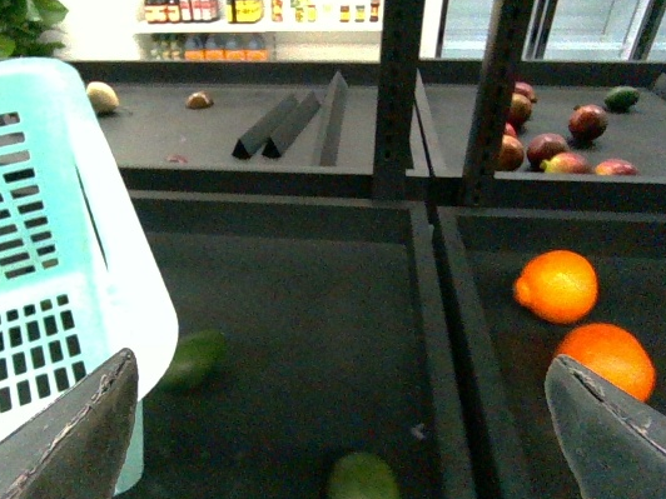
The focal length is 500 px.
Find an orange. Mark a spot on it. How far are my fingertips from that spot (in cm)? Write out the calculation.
Where the fingertips would meet: at (339, 370), depth ≈ 10.0 cm
Orange: at (557, 283), depth ≈ 63.4 cm
Forward = object depth - fingertip depth = 63.4 - 10.0 = 53.4 cm
Right of the fingertips ≈ 32.1 cm
Down from the fingertips ≈ 0.9 cm
Total distance = √(forward² + right² + down²) = √(53.4² + 32.1² + 0.9²) = 62.3 cm
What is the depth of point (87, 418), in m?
0.079
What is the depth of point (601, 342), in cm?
53.1
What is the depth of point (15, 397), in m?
0.371
